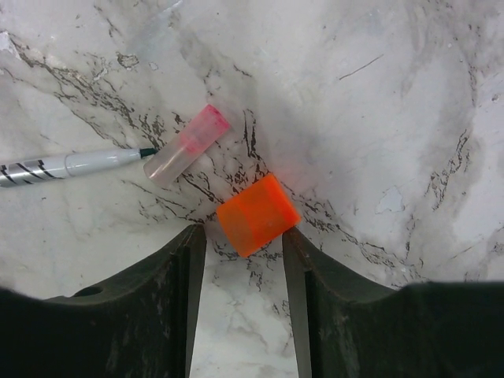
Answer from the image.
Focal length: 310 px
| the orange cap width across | 32 millimetres |
